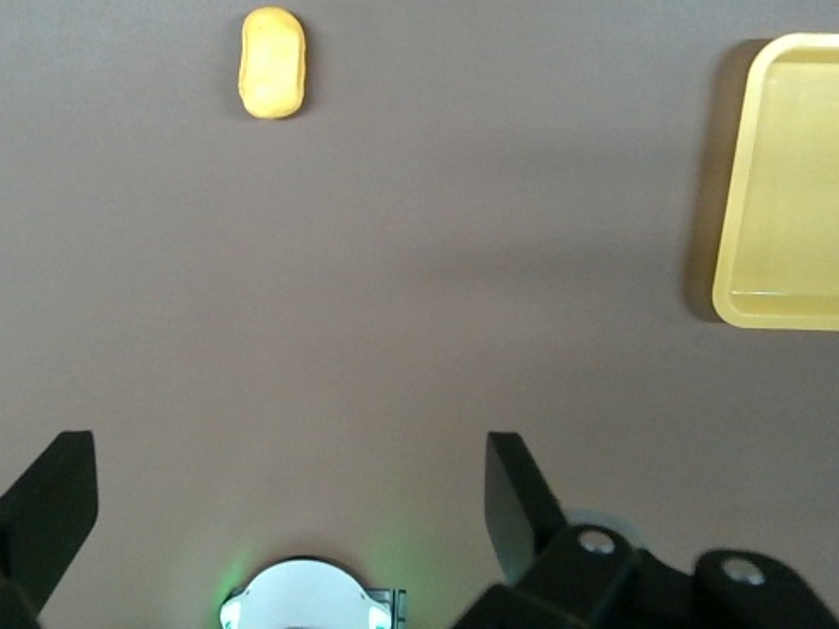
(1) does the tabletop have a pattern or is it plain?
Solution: plain, no real pattern
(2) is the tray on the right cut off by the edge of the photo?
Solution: yes, part of the tray is out of the frame.
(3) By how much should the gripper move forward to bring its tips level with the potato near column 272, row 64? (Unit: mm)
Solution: Approx. 398 millimeters.
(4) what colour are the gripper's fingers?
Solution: the gripper's fingers are black.
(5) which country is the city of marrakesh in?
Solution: marrakesh is in morocco.
